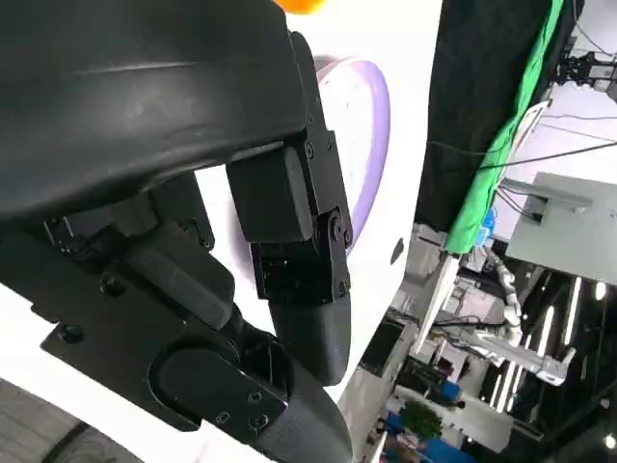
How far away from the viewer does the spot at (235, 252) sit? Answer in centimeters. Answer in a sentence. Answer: In camera coordinates, the spot at (235, 252) has a depth of 27.0cm.
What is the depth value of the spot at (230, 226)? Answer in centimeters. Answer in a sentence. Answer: The distance from the camera to the spot at (230, 226) is 25.2cm.
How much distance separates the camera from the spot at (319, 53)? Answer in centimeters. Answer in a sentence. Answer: The distance between the lens and the spot at (319, 53) is 26.0cm.
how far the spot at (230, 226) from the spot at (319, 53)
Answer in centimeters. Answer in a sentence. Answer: The 3D distance between the spot at (230, 226) and the spot at (319, 53) comes to 13.3cm.
